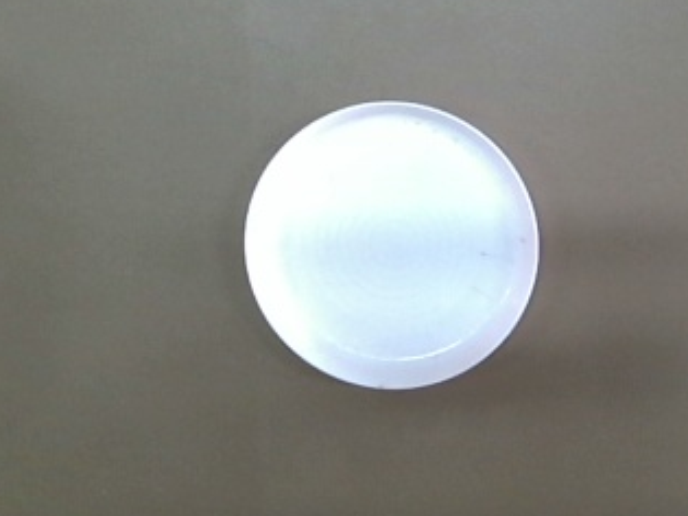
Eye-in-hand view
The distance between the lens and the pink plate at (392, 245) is 55.0 cm.
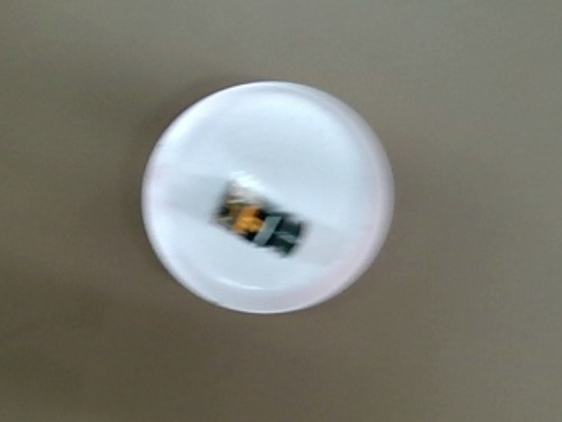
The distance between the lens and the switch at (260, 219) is 48.2 cm.
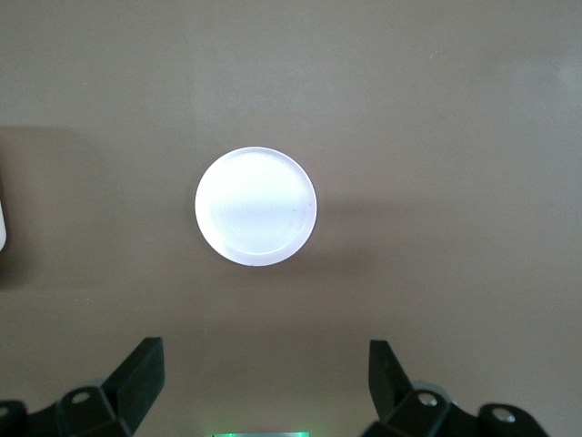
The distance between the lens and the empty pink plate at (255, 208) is 55.1 cm.
